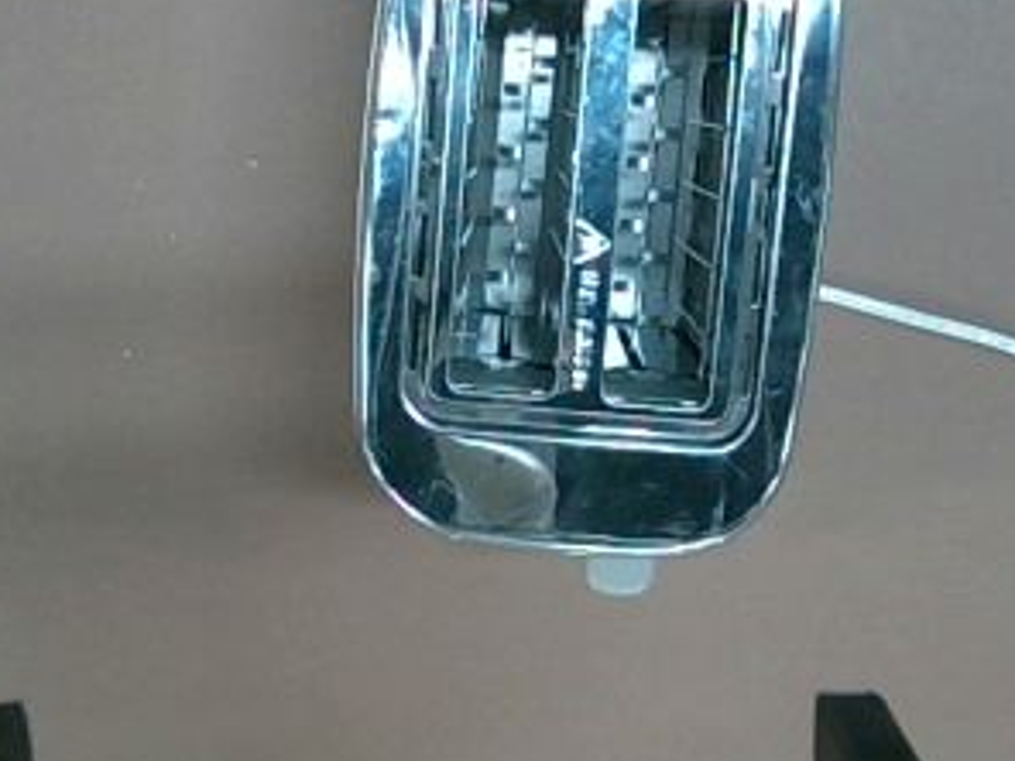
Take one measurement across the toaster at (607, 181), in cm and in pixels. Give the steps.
Real size ≈ 15.8 cm
Edge pixels: (361, 159), (829, 201)
Apparent size = √((829 - 361)² + (201 - 159)²) = 470 px
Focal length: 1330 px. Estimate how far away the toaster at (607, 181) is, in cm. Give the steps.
Depth = focal length · real size / apparent size = 1330 · 15.8 / 470 = 44.7 cm
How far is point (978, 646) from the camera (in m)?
0.649
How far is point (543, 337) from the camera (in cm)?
49.5
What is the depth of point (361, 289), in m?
0.449
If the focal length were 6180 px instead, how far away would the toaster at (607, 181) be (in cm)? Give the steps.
Depth = focal length · real size / apparent size = 6180 · 15.8 / 470 = 207.8 cm
